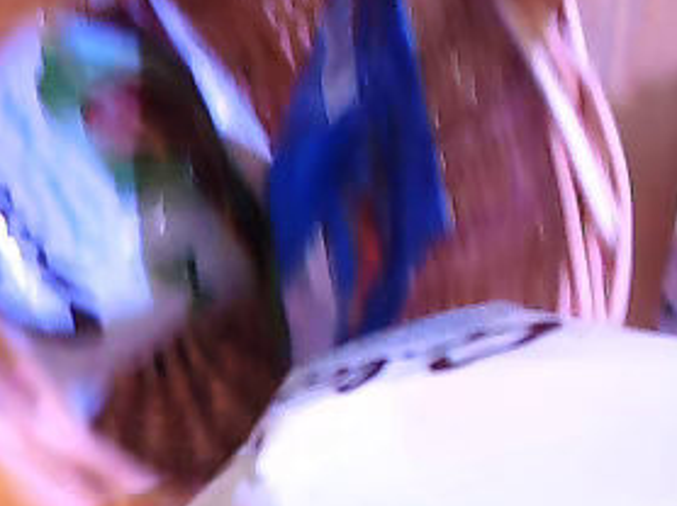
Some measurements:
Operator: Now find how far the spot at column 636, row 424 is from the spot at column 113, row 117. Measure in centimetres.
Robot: Best guess: 25.4cm.
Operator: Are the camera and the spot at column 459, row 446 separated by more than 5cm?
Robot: yes
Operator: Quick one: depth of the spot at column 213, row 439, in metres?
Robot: The depth is 0.325m.
